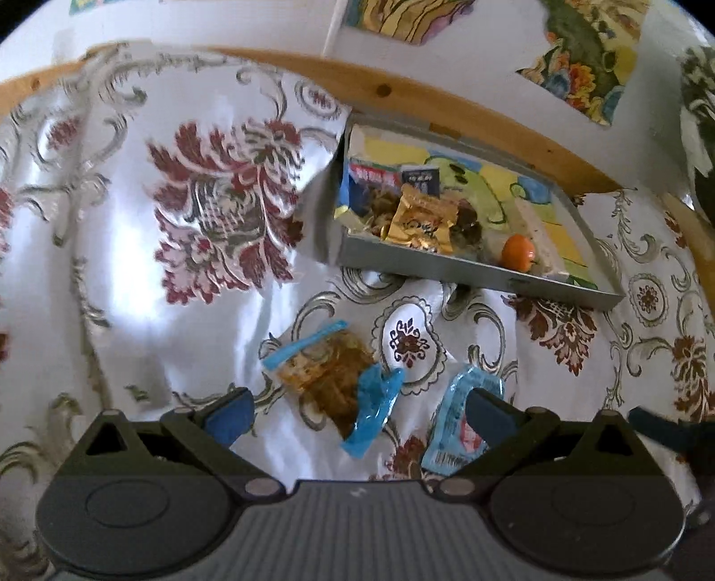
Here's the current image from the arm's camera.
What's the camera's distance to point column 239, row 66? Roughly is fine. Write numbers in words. Twenty-six centimetres
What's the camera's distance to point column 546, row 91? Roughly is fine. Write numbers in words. Forty-two centimetres
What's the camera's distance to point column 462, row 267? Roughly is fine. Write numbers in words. Twenty-seven centimetres
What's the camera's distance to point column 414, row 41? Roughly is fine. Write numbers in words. Thirty-eight centimetres
